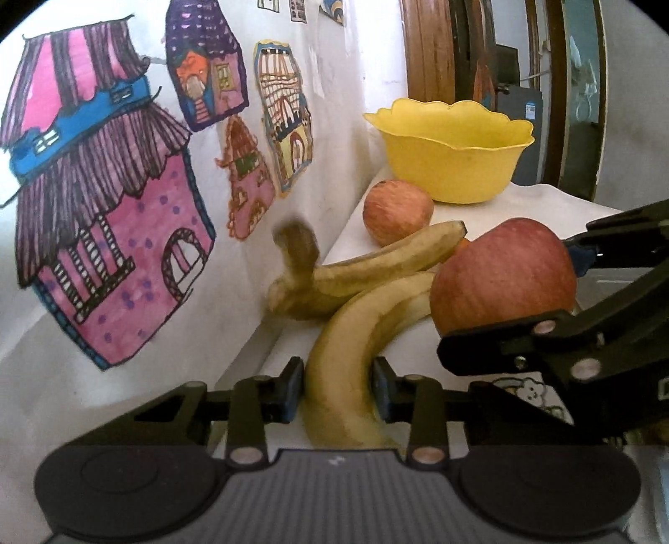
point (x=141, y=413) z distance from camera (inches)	2.7
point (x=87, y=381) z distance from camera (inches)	2.7
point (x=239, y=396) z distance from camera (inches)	3.5
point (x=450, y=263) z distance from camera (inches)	4.7
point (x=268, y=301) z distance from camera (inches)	6.5
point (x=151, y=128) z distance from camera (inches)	3.2
